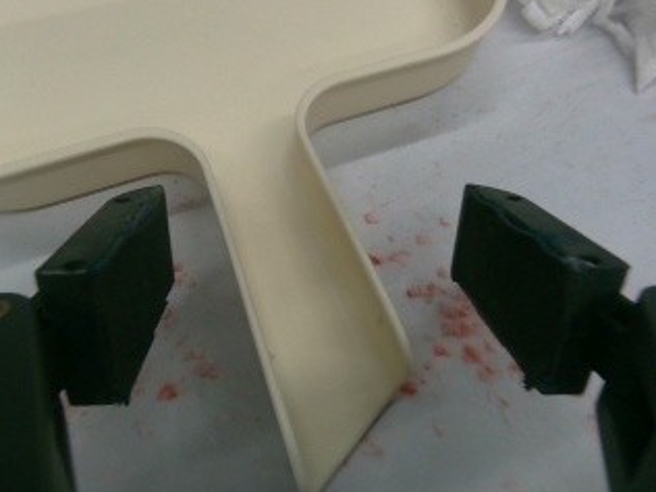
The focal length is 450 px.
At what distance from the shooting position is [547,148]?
0.13m

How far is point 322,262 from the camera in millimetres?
104

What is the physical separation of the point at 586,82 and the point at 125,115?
14.0 cm

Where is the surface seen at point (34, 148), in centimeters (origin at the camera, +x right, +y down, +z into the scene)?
(-8.2, -2.7, 11.9)

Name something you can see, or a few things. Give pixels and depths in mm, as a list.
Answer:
- dustpan [165, 90]: 132 mm

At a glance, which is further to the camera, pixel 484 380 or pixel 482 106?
pixel 482 106

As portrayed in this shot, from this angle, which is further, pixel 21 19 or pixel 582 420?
pixel 21 19

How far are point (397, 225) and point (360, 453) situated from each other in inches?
2.18

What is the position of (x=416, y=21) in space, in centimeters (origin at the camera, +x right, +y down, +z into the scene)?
(2.9, -7.4, 15.0)

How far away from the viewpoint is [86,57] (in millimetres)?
136

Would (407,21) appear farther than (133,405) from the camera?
Yes

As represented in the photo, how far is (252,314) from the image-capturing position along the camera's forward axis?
0.10m

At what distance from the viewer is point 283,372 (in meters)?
0.10

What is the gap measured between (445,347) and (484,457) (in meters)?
0.02

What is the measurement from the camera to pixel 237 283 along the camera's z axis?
0.358ft

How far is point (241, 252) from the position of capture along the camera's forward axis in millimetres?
110

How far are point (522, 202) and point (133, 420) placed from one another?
91 millimetres

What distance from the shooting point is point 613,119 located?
0.14m
